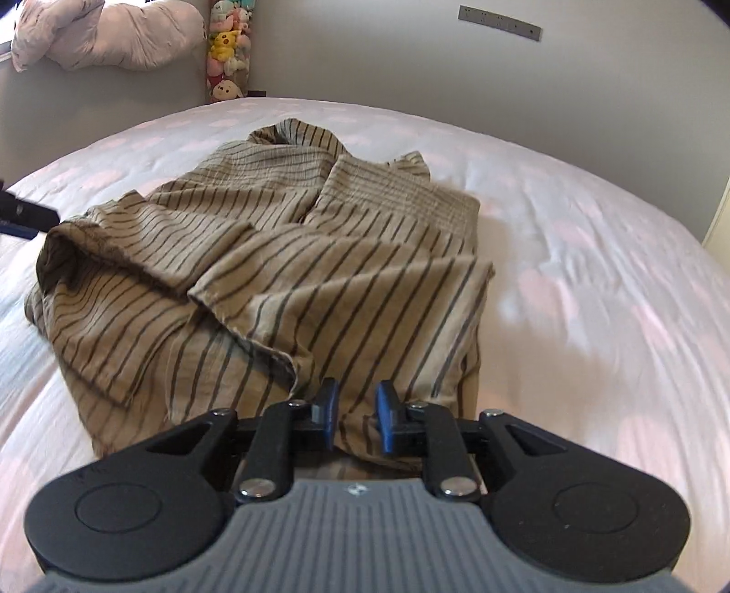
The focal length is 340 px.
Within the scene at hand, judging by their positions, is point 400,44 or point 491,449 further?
point 400,44

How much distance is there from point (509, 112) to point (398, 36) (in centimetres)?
70.6

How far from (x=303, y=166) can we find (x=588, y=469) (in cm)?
36.8

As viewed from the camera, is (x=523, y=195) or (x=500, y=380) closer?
(x=500, y=380)

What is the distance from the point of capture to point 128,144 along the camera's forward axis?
23.02 inches

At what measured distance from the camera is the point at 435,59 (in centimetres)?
141.8

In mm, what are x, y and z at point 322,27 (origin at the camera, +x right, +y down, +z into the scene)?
(-203, -1545, 1442)

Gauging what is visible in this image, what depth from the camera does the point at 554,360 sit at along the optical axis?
0.803 ft

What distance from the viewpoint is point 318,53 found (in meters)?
1.543

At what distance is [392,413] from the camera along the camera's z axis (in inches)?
3.86

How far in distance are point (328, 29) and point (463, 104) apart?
85.9cm

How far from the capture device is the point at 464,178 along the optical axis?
55.3 centimetres

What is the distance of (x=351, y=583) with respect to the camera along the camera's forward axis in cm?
3.5

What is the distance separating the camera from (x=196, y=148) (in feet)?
1.758

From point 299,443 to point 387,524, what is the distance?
0.141ft

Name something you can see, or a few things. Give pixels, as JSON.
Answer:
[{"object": "strip", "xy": [499, 21]}, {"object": "bundled pale quilt", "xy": [109, 36]}]

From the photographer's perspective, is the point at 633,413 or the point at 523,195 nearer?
the point at 633,413

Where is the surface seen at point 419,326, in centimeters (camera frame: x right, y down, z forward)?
(2.6, 0.9, 15.0)
